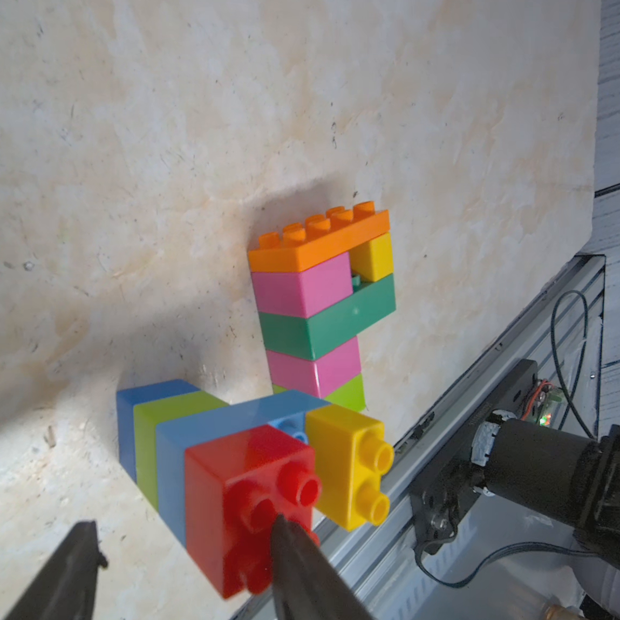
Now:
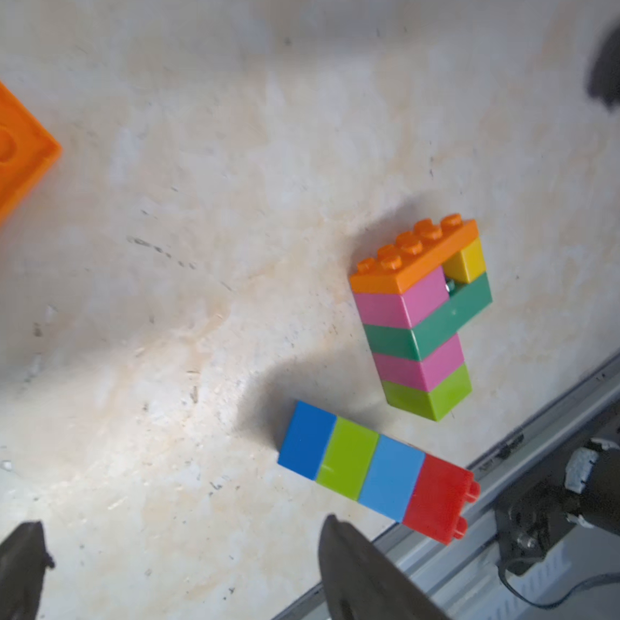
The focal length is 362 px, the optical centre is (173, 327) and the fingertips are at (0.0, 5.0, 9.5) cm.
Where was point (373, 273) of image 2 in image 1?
[272, 247]
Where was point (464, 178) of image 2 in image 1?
[369, 147]
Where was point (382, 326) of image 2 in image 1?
[277, 315]
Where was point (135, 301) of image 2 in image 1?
out of view
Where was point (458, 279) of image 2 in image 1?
[364, 276]
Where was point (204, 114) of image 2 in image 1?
[22, 48]
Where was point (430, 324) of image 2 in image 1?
[330, 319]
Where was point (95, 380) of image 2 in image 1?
out of view
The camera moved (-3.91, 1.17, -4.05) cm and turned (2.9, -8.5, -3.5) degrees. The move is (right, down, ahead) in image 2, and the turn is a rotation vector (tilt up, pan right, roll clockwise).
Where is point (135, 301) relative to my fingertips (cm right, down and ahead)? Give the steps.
In image 1: out of view, so can't triangulate
Estimated depth: about 16.5 cm
Right of the camera = (x - centre x) * depth / focal length = (135 - 173) * 16.5 / 362 = -1.7 cm
Down from the camera = (y - centre y) * depth / focal length = (301 - 327) * 16.5 / 362 = -1.2 cm
From the fingertips = (right, down, depth) - fingertips = (-1.7, -1.2, 16.5) - (0.0, 5.0, 9.5) = (-1.7, -6.2, 7.0) cm
Between the fingers? no
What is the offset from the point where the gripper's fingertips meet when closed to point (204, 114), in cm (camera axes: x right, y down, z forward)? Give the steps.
In image 1: (22, 48)
Lens distortion: small
With the camera's turn undone = (22, 48) rotated by (-2.9, 8.5, 3.5) degrees = (101, 81)
Parallax in x = 101 - 204 = -103 px
Pixels from centre = 101 - 173 = -72 px
Depth = (focal length * move right - pixels from centre * move ahead) / parallax = (362 * (-3.91) - (-72) * (-4.05)) / (-103) = (-1415.42 - 291.6) / (-103) = -1707.02 / (-103) = 16.6 cm
Right of the camera: about 1.4 cm
Down from the camera: about -9.2 cm
From the fingertips = (right, down, depth) - fingertips = (1.4, -9.2, 16.6) - (0.0, 5.0, 9.5) = (1.4, -14.2, 7.1) cm
Between the fingers? no
